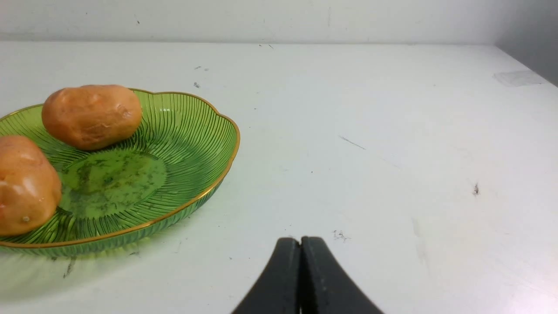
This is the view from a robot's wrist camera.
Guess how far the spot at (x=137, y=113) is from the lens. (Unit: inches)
About 16.6 inches.
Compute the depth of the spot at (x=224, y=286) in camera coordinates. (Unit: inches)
About 11.2 inches.
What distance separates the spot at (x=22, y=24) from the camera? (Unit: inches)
About 27.6 inches.
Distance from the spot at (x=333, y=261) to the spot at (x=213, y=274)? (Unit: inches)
About 8.5 inches.
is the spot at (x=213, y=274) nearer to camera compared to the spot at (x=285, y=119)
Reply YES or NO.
YES.
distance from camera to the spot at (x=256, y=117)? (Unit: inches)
About 19.7 inches.
